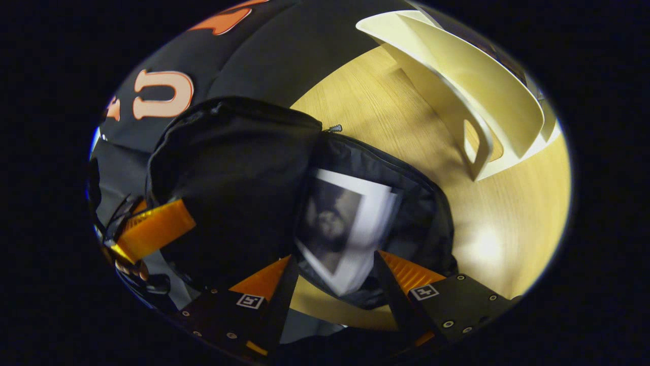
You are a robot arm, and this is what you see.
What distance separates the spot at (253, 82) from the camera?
~36.4 cm

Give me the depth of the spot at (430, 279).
~7.3 cm

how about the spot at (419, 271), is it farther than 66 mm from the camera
yes

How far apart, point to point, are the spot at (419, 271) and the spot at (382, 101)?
~32.1 cm

